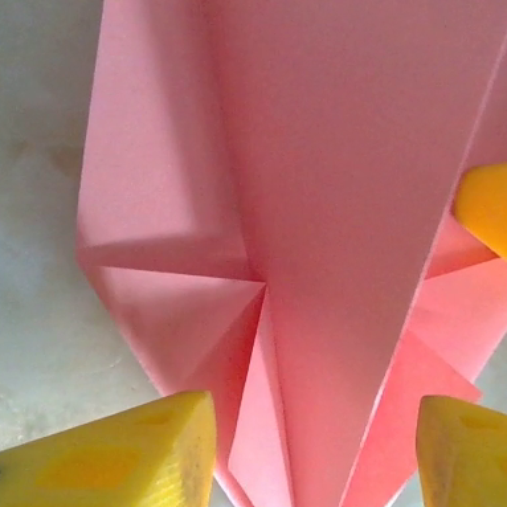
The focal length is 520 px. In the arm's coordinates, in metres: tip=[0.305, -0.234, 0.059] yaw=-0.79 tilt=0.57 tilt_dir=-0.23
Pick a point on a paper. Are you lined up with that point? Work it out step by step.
Paper: pixel (237, 234)
Where the gripper would land: (249, 354)
Gap right in the image ≈ 0.001 m
Gap up in the image ≈ 0.028 m
Image right, in the arm's axes = (cos(yaw), sin(yaw)) = (cos(-0.79), sin(-0.79)) = (0.704, -0.710)
Image up, in the arm's axes = (-sin(yaw), cos(yaw)) = (0.710, 0.704)
Move = gap right × image right + gap up × image up = 0.001 × (0.704, -0.710) + 0.028 × (0.710, 0.704) = (0.021, 0.019) m
Goal = tip + move = (0.305, -0.234) + (0.021, 0.019) = (0.326, -0.215) m
Distance to move = √(0.021² + 0.019²) = 0.028 m
Lined up (within 0.02 m)? 0.028 ≥ 0.02, so no
